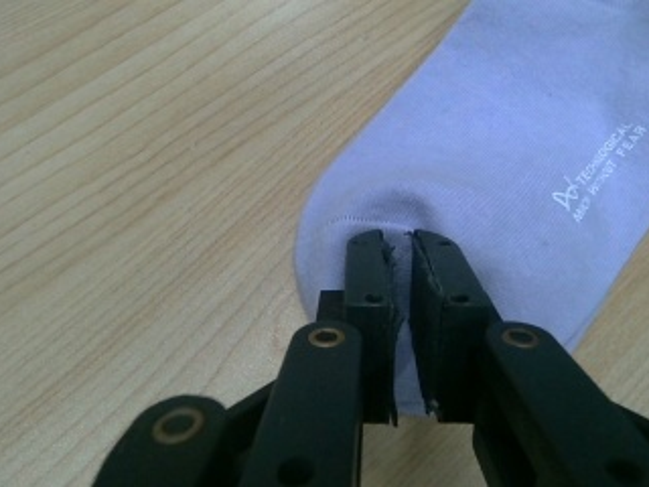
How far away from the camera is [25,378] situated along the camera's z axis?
0.388 ft

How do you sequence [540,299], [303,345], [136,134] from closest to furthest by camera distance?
[303,345]
[540,299]
[136,134]

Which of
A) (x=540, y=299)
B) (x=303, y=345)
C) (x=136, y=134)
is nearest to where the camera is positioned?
(x=303, y=345)

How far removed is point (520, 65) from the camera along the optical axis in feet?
0.418

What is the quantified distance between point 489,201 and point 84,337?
110 mm

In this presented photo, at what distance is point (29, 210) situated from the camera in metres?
0.136

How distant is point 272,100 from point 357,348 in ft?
0.336

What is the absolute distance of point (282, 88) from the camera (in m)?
0.147

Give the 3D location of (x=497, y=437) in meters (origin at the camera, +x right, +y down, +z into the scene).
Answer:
(0.027, 0.030, 0.067)

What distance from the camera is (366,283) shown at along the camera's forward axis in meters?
0.079

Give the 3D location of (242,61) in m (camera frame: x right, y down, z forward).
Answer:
(-0.028, -0.062, 0.151)

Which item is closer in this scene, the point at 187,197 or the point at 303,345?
the point at 303,345

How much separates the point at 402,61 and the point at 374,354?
0.364 feet

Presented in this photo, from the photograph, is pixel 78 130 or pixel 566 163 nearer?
pixel 566 163

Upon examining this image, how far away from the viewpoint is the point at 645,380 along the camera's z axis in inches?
4.26

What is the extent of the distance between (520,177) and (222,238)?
82mm

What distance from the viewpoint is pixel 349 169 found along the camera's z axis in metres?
0.124

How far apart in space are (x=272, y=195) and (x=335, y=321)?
2.63 inches

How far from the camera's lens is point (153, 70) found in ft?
0.499

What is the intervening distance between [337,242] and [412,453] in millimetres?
56

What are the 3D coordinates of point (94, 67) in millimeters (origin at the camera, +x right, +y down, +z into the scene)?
(-78, -59, 154)

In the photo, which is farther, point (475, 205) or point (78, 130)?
point (78, 130)

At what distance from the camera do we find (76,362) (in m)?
0.119
